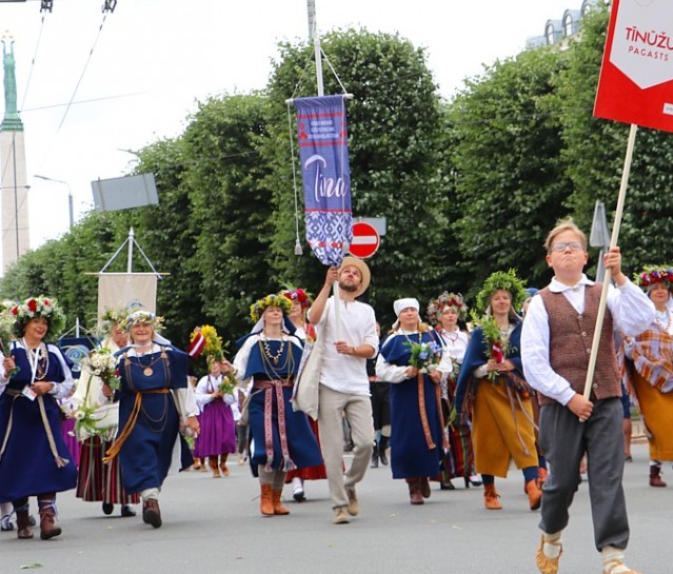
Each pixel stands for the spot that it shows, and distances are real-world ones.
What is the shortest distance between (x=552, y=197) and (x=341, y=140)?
19860mm

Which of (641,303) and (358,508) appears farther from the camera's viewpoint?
(358,508)

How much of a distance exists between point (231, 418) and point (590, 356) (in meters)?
14.7

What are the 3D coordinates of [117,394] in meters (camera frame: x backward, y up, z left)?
(-13.25, -0.94, 1.91)

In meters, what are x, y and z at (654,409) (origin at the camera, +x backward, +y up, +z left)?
(-14.29, -1.15, -2.98)

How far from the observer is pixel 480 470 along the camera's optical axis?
12.9 metres

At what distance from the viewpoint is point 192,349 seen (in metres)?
13.8

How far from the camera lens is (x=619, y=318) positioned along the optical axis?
7.90 meters

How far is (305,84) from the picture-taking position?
1360 inches

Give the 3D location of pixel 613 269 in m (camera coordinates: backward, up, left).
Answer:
(-7.66, 0.09, -1.39)

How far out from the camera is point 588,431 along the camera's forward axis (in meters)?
7.88

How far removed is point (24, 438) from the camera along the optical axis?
1229 cm

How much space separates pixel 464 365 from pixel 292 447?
1.73 metres

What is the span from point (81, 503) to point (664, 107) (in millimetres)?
9571

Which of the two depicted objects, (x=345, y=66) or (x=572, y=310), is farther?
(x=345, y=66)

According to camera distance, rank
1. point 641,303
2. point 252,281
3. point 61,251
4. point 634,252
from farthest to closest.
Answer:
point 61,251, point 252,281, point 634,252, point 641,303

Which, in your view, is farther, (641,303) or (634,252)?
(634,252)

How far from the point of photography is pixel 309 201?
1361 cm

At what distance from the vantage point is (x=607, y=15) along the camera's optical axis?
3020cm

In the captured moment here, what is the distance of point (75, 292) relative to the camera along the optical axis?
6347 centimetres

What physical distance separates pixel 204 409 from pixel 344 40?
14085mm

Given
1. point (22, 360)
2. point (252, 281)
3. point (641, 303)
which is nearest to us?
point (641, 303)

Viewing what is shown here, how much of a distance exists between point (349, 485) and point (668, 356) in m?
3.77
